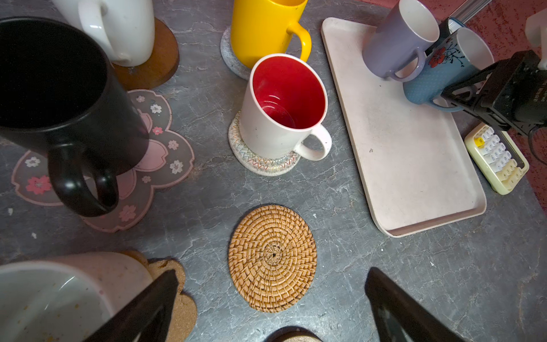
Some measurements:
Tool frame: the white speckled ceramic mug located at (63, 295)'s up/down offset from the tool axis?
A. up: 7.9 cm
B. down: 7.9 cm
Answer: B. down: 7.9 cm
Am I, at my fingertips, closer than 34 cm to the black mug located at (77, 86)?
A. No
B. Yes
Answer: B. Yes
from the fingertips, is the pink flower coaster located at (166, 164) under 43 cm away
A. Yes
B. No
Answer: A. Yes
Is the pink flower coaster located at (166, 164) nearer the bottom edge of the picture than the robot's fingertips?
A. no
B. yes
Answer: A. no
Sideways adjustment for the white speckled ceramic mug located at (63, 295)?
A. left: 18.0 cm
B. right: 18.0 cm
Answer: A. left: 18.0 cm
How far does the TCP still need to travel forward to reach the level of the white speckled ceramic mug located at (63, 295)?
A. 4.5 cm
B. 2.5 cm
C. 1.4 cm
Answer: A. 4.5 cm
